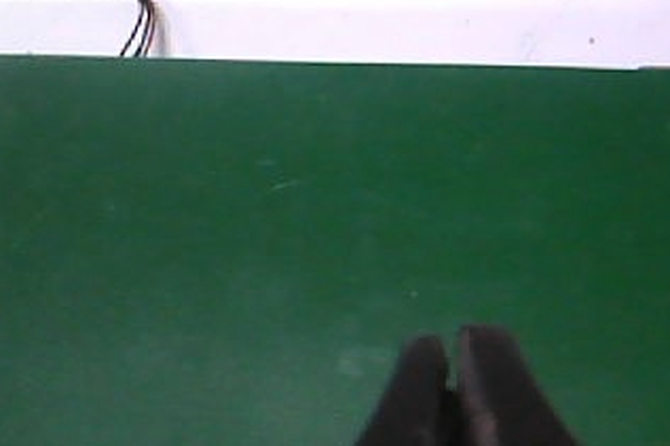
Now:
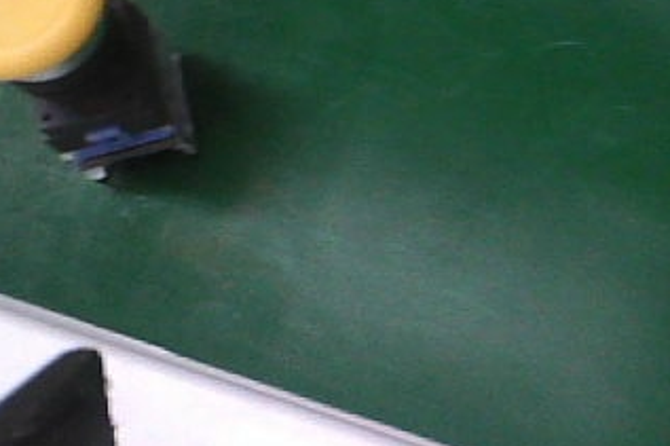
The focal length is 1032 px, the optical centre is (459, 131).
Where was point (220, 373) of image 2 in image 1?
out of view
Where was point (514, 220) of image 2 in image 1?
[320, 334]
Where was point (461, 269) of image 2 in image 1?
[275, 391]
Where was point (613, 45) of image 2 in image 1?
[391, 154]
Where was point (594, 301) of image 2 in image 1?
hidden
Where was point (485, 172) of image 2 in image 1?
[287, 294]
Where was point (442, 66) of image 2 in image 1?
[236, 205]
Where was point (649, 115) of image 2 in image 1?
[432, 209]
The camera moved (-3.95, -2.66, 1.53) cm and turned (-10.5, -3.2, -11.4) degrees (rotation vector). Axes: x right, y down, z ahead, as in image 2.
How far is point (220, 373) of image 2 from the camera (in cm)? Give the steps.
Match in image 1: out of view, so can't triangulate
Estimated depth ≈ 25.9 cm
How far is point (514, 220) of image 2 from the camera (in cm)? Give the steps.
Match in image 1: (320, 334)
Lens distortion: small
Without the rotation = (320, 334) rotated by (10.5, 3.2, 11.4) degrees = (362, 118)
Disparity in x = 362 - 514 = -152 px
Pixels from centre = 362 - 459 = -97 px
Depth = (focal length * move right - pixels from centre * move ahead) / disparity = (1032 * (-3.95) - (-97) * 1.53) / (-152) = (-4076.4 - (-148.41)) / (-152) = -3927.99 / (-152) = 25.8 cm
